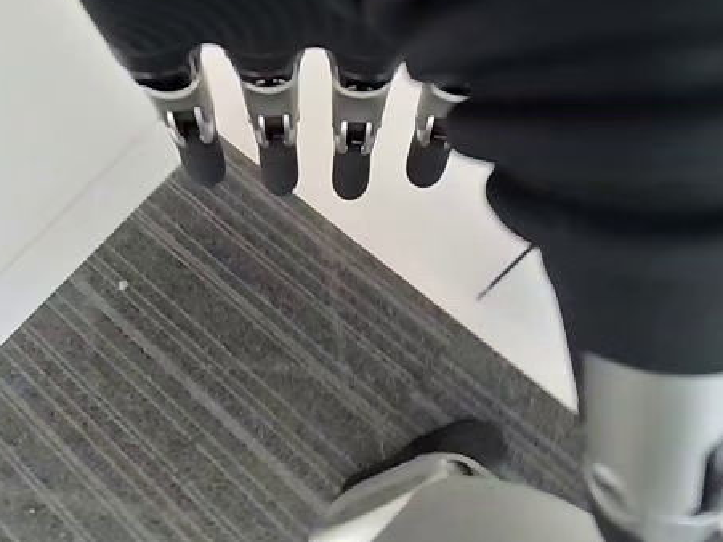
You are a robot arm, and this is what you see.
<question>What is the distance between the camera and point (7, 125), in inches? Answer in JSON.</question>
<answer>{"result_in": 17.5}</answer>
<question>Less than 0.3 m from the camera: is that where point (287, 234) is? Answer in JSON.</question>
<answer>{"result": false}</answer>
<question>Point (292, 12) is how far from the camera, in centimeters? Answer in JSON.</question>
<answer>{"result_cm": 7.8}</answer>
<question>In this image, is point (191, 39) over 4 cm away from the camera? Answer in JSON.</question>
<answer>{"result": true}</answer>
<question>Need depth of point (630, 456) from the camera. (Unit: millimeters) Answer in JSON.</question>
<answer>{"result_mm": 64}</answer>
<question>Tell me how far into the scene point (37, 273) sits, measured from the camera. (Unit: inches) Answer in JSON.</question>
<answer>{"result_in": 23.2}</answer>
